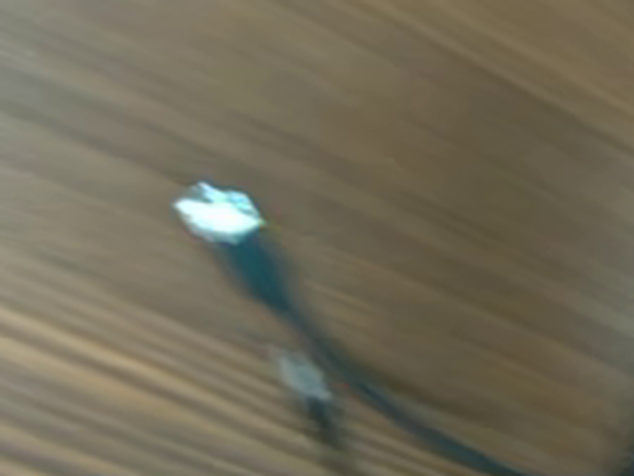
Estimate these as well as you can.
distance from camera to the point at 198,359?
About 11.3 inches from the camera.

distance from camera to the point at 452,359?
About 12.3 inches from the camera.

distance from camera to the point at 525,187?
About 12.6 inches from the camera.

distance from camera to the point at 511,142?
About 12.5 inches from the camera.

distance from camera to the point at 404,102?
About 12.0 inches from the camera.

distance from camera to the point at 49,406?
About 10.8 inches from the camera.

